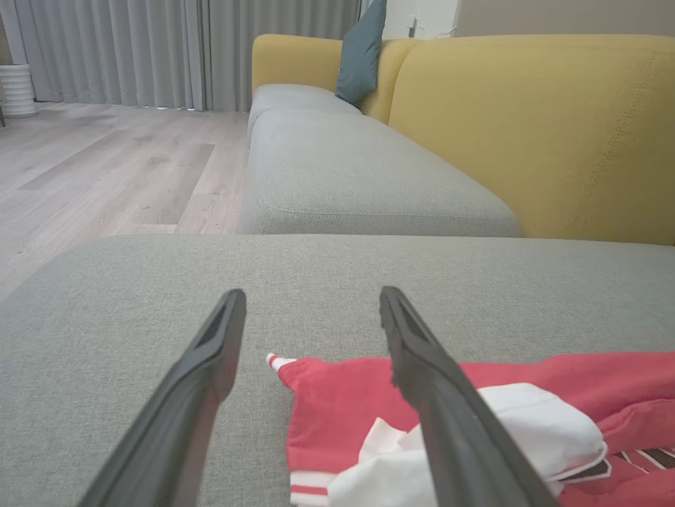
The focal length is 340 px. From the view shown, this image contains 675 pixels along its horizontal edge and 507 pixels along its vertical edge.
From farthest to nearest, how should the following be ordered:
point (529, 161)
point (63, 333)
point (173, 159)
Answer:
point (173, 159)
point (529, 161)
point (63, 333)

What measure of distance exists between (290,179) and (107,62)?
136.68 inches

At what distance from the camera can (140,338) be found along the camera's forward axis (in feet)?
0.857

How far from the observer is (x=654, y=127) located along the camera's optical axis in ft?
1.956

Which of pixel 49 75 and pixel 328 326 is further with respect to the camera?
pixel 49 75

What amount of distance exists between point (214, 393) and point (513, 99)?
957mm

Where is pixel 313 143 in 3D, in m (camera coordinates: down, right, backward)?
(-0.295, -0.066, -0.932)

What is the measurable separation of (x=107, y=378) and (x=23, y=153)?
2.248 meters

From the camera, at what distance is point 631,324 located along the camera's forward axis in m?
0.341

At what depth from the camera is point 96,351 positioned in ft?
0.808

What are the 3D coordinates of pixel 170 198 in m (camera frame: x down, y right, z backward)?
(-0.236, -0.710, -1.420)

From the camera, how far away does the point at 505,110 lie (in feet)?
2.812

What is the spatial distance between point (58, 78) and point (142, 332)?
402.7 cm

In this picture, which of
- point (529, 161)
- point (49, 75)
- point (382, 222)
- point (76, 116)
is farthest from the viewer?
point (49, 75)

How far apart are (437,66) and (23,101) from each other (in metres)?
3.020

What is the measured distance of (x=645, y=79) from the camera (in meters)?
0.583

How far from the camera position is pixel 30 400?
20.6 centimetres

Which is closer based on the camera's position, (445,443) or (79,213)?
(445,443)

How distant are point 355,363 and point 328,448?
57 millimetres

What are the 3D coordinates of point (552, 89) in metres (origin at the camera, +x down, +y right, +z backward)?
(-0.332, 0.434, -0.730)

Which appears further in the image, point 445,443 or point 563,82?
point 563,82

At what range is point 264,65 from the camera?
2543 mm

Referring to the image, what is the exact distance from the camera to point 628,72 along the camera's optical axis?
598mm
